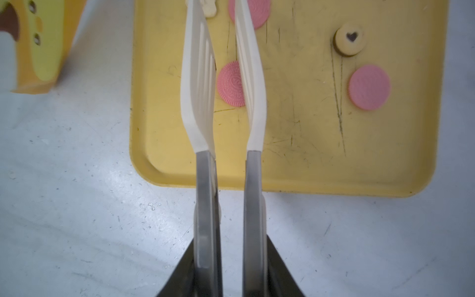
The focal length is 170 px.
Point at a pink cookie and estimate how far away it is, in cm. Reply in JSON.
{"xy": [370, 84], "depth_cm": 17.2}
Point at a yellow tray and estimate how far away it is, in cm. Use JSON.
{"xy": [353, 152], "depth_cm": 17.8}
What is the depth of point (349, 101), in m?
0.176
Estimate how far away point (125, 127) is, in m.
0.170
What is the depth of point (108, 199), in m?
0.172
